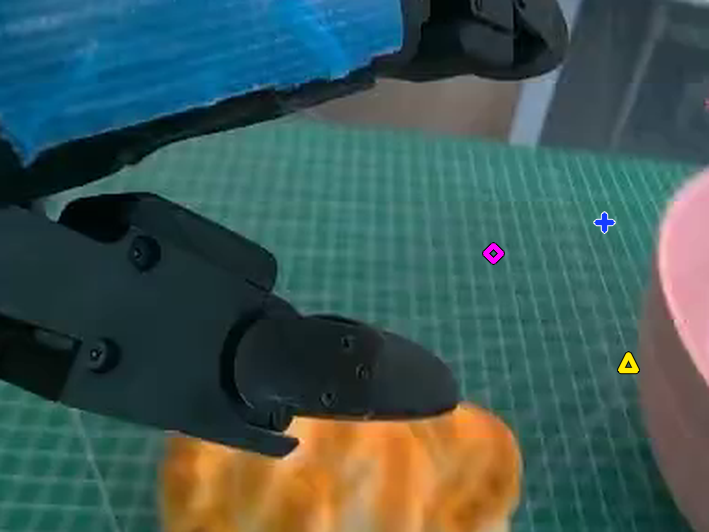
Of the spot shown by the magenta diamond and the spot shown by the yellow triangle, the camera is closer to the spot shown by the yellow triangle.
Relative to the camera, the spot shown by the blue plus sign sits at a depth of 43.5 centimetres.
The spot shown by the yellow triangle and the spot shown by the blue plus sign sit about 12.0 centimetres from each other.
